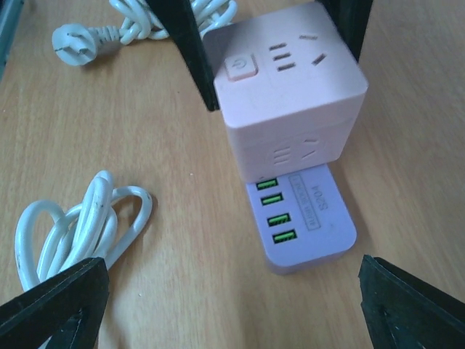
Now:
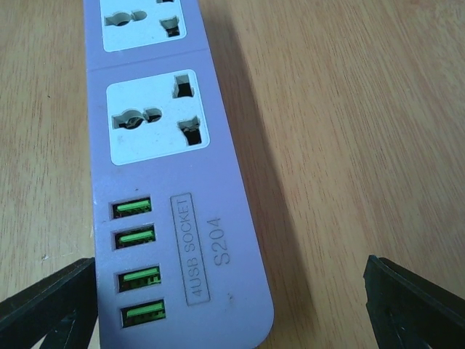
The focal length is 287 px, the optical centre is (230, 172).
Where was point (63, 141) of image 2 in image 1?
[191, 115]
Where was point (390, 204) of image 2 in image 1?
[390, 139]
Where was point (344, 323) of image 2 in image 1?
[366, 199]
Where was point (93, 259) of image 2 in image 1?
on the gripper
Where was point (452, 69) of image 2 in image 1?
[427, 63]
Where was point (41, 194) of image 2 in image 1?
[182, 143]
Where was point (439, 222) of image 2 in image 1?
[420, 147]
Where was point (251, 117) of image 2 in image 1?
hidden
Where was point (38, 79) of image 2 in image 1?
[170, 83]
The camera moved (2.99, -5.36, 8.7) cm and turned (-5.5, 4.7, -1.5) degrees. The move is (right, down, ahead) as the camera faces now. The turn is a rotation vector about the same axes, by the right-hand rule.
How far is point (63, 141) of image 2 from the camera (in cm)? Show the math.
Match in image 1: (191, 115)
Lens distortion: small
With the camera's turn undone = (191, 115) rotated by (5.5, -4.7, 1.5) degrees = (167, 83)
Disparity in x = 167 - 63 = 104 px
Pixels from centre = 167 - 230 = -63 px
Depth = (focal length * move right - pixels from centre * move ahead) / disparity = (287 * 2.99 - (-63) * 8.7) / 104 = (858.13 - (-548.1)) / 104 = 1406.23 / 104 = 13.5 cm
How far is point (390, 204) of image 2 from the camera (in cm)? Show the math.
Match in image 1: (390, 139)
Lens distortion: small
With the camera's turn undone = (390, 139) rotated by (5.5, -4.7, 1.5) degrees = (364, 116)
Disparity in y = 116 - 204 = -88 px
Pixels from centre = 116 - 172 = -56 px
Depth = (focal length * move down - pixels from centre * move ahead) / disparity = (287 * (-5.36) - (-56) * 8.7) / (-88) = (-1538.32 - (-487.2)) / (-88) = -1051.12 / (-88) = 11.9 cm
